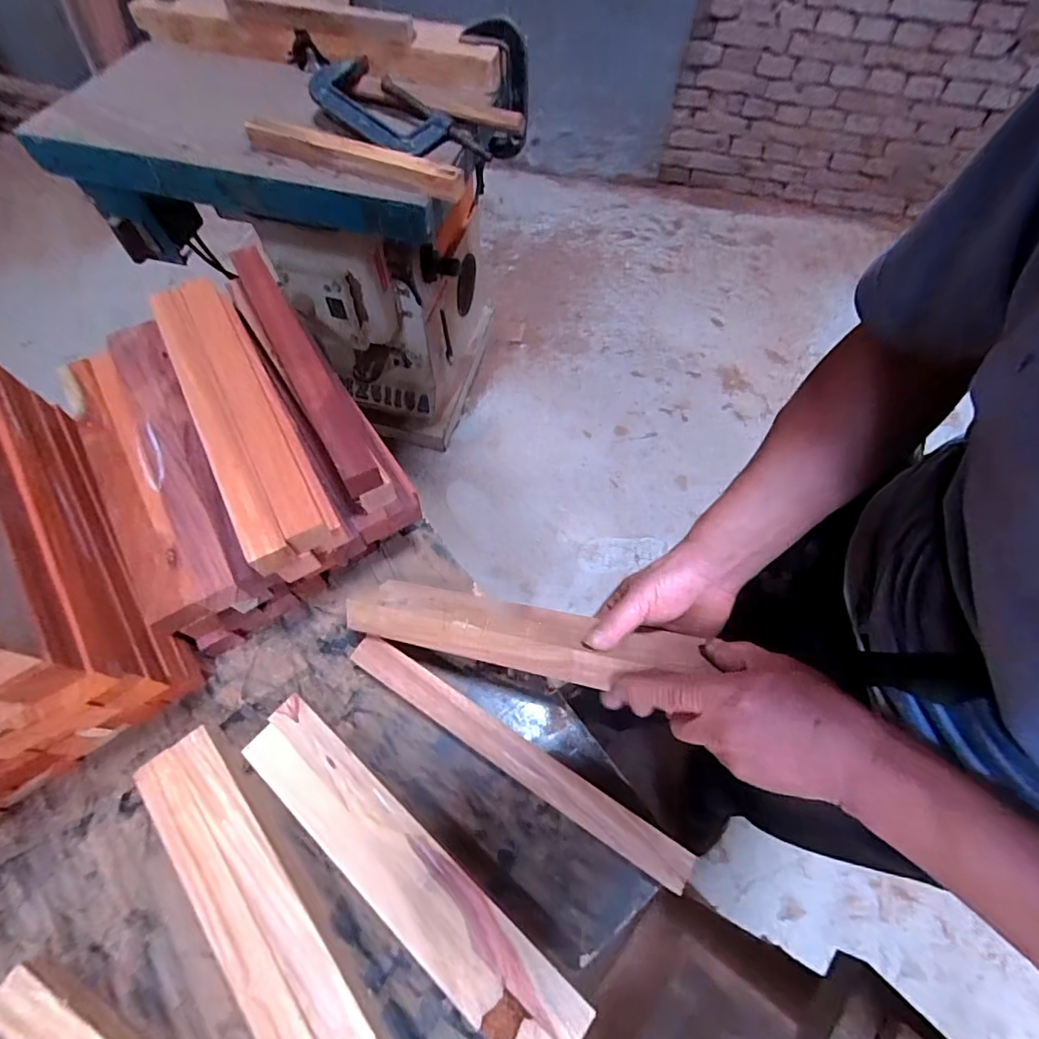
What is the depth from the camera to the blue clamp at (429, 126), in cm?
74.1
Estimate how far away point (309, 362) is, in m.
0.47
